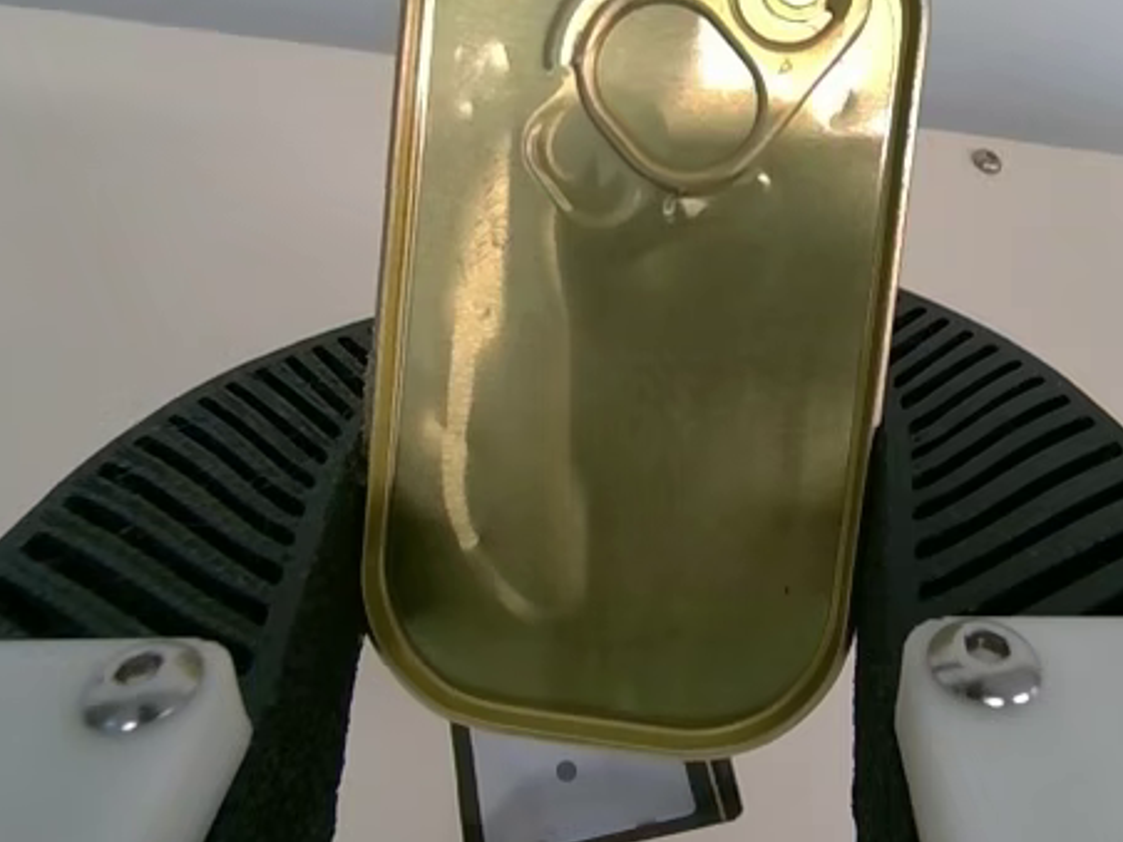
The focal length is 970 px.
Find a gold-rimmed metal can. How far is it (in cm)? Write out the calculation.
Position in the image: (662, 33)
Endpoints: (384, 261), (888, 317)
Apparent size = √((888 - 384)² + (317 - 261)²) = 507 px
Real size ≈ 5.1 cm
Distance from the camera = focal length × real size / apparent size = 970 × 5.1 / 507 = 9.8 cm
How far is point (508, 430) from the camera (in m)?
0.098
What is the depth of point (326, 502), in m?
0.092
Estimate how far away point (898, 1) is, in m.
0.094
